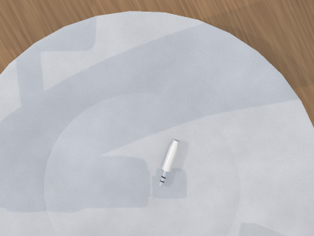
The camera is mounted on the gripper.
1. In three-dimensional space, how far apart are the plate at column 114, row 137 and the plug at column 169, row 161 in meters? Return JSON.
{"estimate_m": 0.046}
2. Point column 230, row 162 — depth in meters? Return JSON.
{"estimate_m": 0.226}
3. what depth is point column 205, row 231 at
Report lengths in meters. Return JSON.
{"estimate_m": 0.234}
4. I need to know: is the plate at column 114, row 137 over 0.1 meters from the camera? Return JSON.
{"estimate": true}
